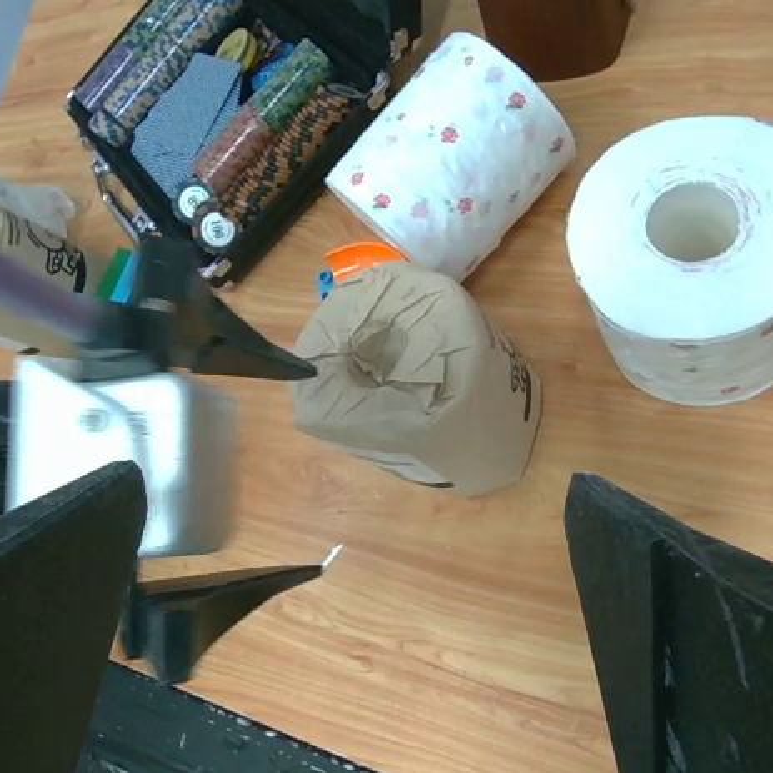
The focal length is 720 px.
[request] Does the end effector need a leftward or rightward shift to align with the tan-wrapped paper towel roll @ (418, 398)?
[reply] Right.
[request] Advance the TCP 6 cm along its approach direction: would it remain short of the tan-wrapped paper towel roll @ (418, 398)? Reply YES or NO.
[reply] YES.
